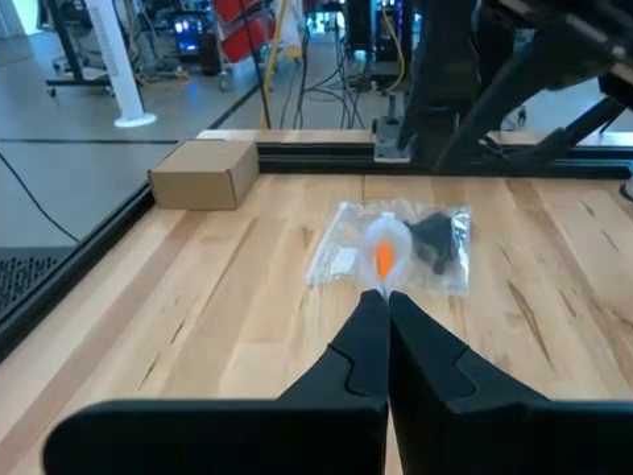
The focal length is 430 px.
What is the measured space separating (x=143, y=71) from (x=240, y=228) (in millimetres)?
3831

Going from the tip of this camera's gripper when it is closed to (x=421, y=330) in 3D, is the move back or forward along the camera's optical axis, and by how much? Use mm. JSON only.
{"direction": "back", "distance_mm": 28}

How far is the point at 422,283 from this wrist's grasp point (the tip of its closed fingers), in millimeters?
299

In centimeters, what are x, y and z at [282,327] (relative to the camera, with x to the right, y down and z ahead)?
(-2.8, 7.6, 36.3)

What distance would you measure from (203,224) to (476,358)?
0.474m

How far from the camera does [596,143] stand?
0.602m

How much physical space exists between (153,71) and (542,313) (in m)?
4.064

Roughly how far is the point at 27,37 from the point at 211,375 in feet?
19.746

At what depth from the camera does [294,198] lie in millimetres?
554

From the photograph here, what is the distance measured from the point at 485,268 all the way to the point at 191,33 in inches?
156.09

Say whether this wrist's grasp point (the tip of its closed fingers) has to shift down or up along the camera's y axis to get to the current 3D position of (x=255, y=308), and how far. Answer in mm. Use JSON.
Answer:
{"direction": "down", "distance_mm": 43}

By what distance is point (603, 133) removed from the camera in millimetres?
655

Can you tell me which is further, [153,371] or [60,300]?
[60,300]

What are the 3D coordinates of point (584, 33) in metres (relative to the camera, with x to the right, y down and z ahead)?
(0.106, -0.081, 0.161)

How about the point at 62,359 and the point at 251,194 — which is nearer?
the point at 62,359

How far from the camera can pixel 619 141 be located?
24.03 inches

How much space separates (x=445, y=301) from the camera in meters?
0.374

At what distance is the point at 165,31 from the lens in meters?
3.870

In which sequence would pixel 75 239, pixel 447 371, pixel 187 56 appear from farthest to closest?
1. pixel 187 56
2. pixel 75 239
3. pixel 447 371

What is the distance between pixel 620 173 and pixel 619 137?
5.48 inches

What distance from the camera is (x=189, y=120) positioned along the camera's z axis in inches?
126.00

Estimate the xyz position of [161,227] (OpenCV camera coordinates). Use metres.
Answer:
(-0.182, -0.011, 0.518)

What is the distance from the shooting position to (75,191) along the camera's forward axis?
7.599 feet

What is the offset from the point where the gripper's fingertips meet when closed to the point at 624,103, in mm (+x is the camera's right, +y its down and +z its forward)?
(136, -87, 94)

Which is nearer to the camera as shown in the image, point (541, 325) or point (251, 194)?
point (541, 325)

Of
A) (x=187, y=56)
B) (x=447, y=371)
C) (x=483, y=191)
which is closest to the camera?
(x=447, y=371)

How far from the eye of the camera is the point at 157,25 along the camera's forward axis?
3837mm
